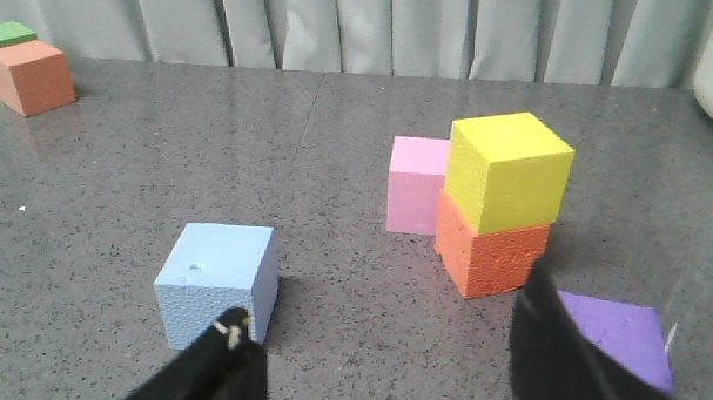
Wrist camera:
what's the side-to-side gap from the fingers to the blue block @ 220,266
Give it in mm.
100 to the left
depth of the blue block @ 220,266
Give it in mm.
363
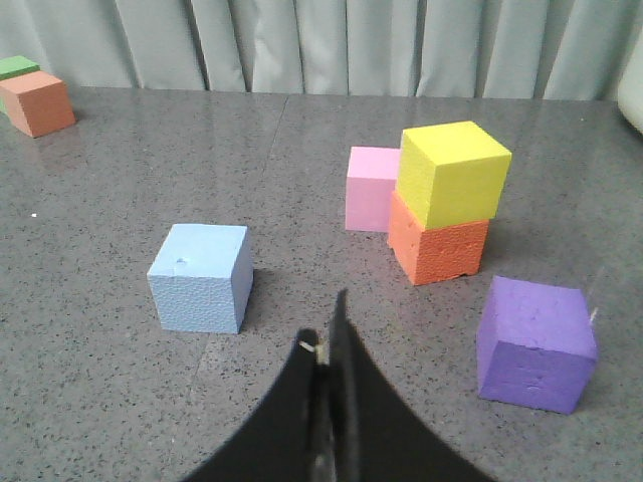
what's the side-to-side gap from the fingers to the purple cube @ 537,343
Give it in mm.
127 to the right
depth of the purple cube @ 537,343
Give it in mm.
299
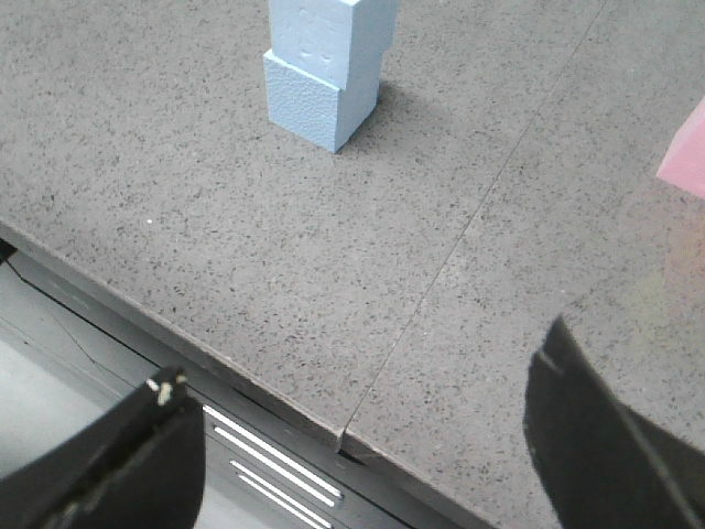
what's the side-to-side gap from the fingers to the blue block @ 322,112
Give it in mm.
24 to the left
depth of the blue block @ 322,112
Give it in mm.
373
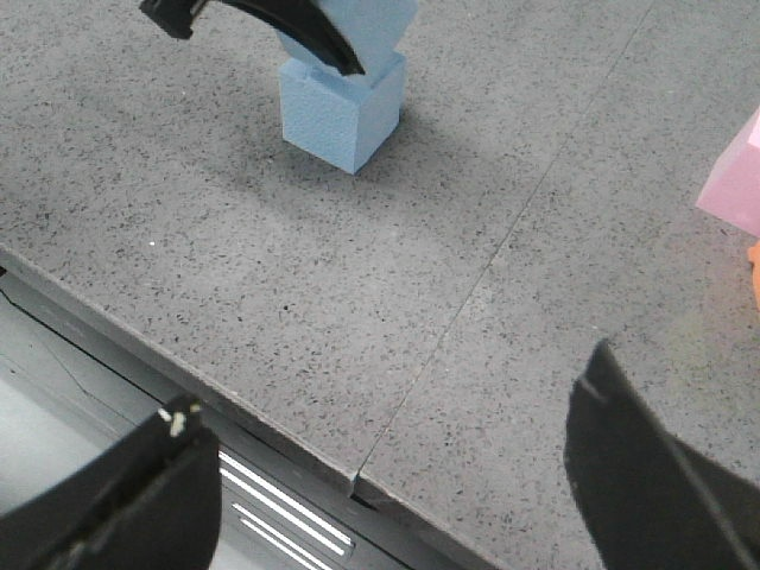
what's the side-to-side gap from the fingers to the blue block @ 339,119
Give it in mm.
29 to the left
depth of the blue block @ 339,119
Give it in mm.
368
